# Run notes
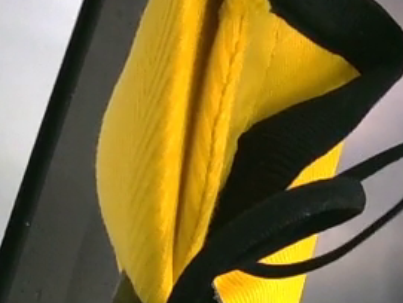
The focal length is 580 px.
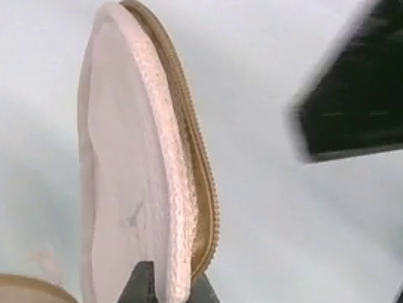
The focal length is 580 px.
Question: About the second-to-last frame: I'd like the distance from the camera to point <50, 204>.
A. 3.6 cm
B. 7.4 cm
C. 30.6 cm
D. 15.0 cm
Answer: C

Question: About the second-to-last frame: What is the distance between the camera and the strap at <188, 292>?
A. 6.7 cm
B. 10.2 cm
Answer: B

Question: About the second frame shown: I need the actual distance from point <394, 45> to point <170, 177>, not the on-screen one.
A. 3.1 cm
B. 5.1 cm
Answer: B

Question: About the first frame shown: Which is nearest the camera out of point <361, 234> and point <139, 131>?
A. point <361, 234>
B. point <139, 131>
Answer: B

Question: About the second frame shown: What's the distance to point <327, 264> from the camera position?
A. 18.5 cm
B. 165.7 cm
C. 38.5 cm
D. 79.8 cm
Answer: C

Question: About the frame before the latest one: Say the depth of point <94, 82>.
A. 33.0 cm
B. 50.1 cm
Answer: A

